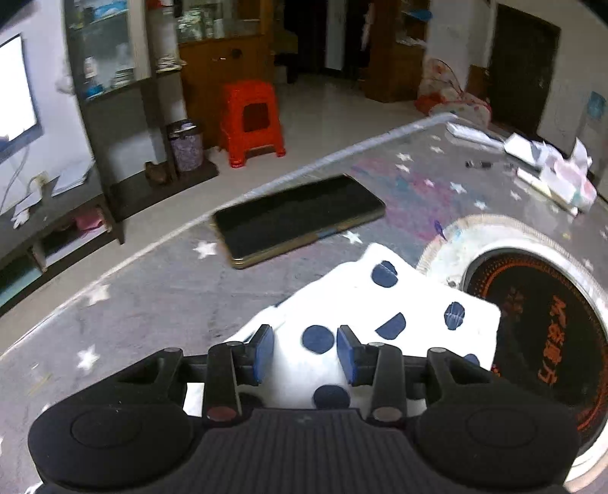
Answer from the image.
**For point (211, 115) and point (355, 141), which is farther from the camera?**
point (355, 141)

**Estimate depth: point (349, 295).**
approx. 0.18 m

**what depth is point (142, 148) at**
approx. 1.41 m

